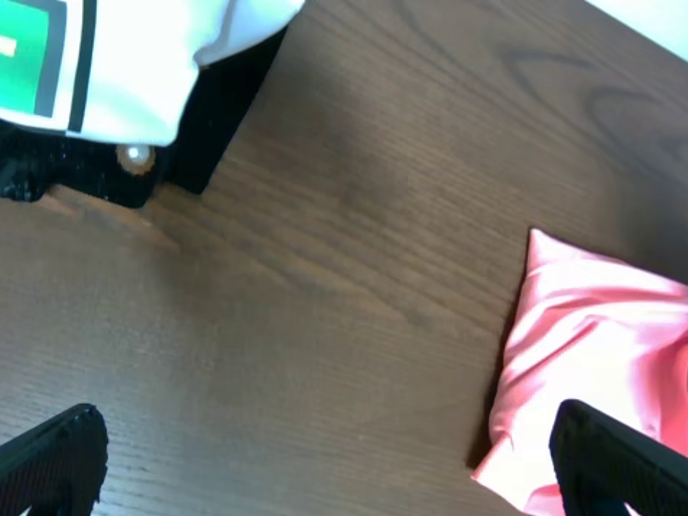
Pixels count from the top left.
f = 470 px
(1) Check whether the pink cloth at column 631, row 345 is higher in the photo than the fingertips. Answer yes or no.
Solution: Yes.
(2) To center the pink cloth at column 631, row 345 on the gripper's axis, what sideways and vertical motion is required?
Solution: Right by 25.5 centimeters, then down by 15.7 centimeters.
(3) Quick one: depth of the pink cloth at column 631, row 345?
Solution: ~38.0 centimeters.
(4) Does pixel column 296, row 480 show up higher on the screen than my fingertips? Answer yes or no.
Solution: No.
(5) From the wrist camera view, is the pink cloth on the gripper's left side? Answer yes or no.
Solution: No.
